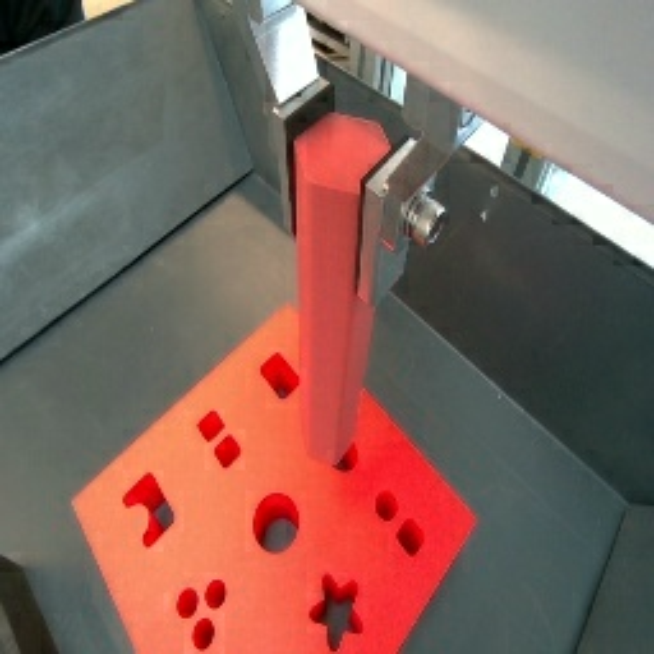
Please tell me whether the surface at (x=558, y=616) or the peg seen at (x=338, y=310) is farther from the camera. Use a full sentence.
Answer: Checking the surface at (x=558, y=616) against the peg seen at (x=338, y=310), the farther from the camera turns out to be the surface at (x=558, y=616).
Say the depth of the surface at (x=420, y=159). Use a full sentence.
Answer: In camera coordinates, the surface at (x=420, y=159) has a depth of 116 mm.
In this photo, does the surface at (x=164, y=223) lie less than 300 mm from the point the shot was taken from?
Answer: nope
